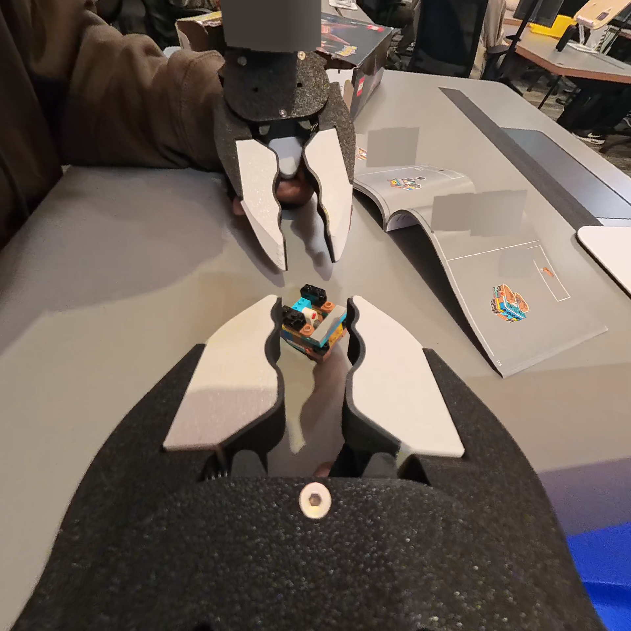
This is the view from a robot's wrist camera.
> So how far away from us is the lego box near <362, 54> in this picture? Give it in metres. Leave out the unit.
0.372
> Which is further off, the model near <312, 324> or the point at <532, 89>?
point at <532, 89>
> depth of the brown sleeve near <119, 102>
Give it in metres. Leave out the unit.
0.254
> Can you tell if the point at <548, 368> is more than 0.096 m away from the camera? Reply YES or NO.
YES
